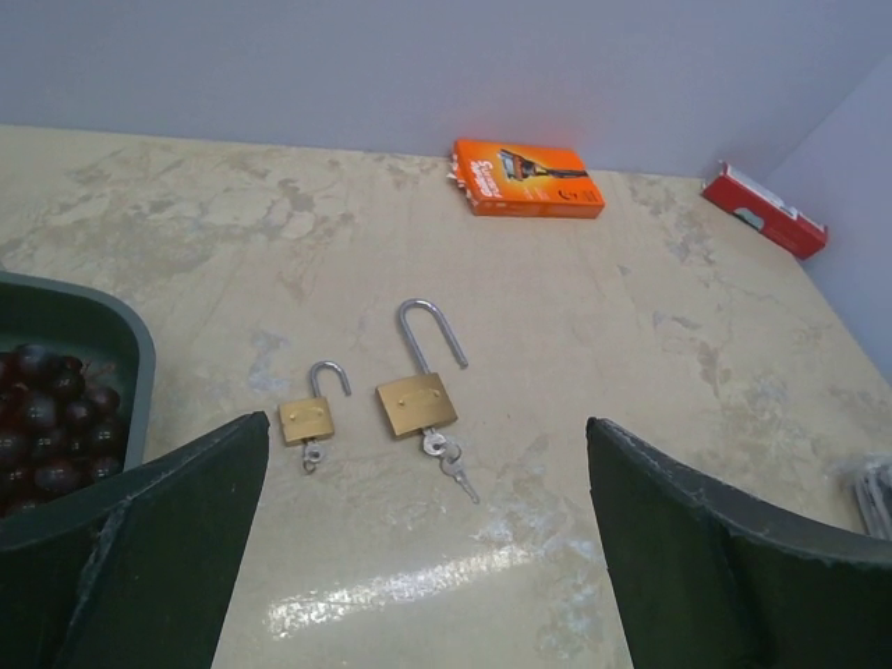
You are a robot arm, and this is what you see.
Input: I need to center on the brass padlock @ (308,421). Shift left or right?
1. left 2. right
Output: 1.
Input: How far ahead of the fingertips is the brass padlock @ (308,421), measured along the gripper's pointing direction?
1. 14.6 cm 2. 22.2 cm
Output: 1.
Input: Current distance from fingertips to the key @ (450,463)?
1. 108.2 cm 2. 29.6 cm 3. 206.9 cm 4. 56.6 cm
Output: 2.
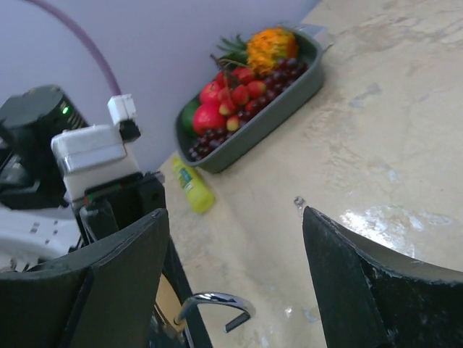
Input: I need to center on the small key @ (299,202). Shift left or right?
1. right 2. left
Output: 1.
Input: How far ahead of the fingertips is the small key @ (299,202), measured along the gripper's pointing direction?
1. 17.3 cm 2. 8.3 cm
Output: 1.
